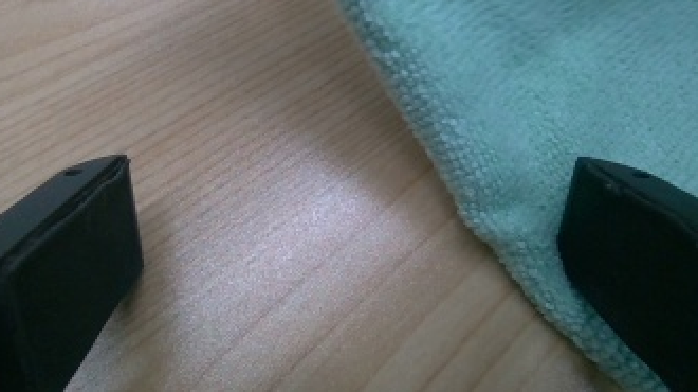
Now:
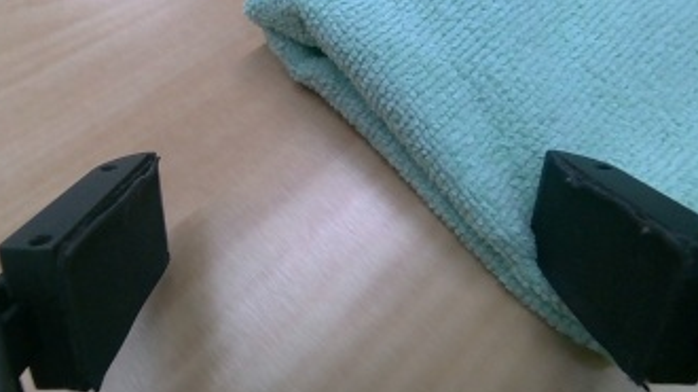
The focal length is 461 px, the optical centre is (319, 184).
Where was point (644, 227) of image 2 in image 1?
on the gripper
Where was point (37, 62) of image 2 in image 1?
[55, 68]
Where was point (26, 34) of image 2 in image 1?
[43, 34]
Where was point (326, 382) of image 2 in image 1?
out of view
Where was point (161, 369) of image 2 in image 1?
out of view
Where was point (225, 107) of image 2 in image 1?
[273, 132]
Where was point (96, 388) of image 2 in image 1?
on the gripper
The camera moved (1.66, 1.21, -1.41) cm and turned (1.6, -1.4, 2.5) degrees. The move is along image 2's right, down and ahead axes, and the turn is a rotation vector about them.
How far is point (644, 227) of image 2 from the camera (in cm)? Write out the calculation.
In image 1: it moves with the camera, so can't triangulate
Estimated depth ≈ 6.7 cm
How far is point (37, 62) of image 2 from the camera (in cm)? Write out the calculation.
In image 1: (55, 68)
Lens distortion: small
Without the rotation = (55, 68) rotated by (-1.6, 1.4, -2.5) degrees = (67, 94)
Parallax in y = 94 - 62 = 32 px
Pixels from centre = 94 - 184 = -90 px
Depth = (focal length × move down - pixels from centre × move ahead) / parallax = (461 × 1.21 - (-90) × (-1.41)) / 32 = (557.81 - 126.9) / 32 = 430.91 / 32 = 13.5 cm
